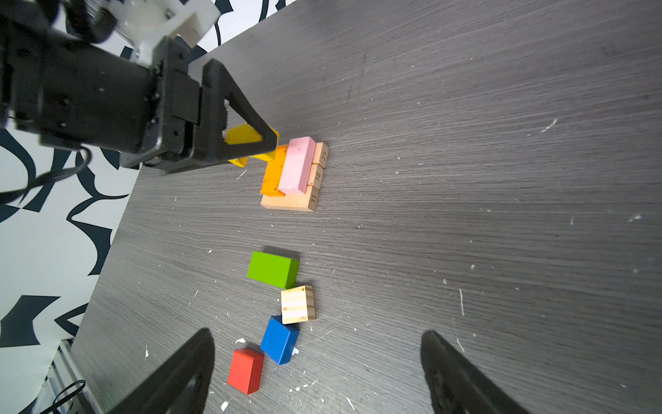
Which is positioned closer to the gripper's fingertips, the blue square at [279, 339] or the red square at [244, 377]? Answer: blue square
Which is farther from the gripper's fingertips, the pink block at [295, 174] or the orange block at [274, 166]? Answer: orange block
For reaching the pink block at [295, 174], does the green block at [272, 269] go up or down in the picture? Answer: up
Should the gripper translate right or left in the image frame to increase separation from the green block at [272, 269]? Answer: right
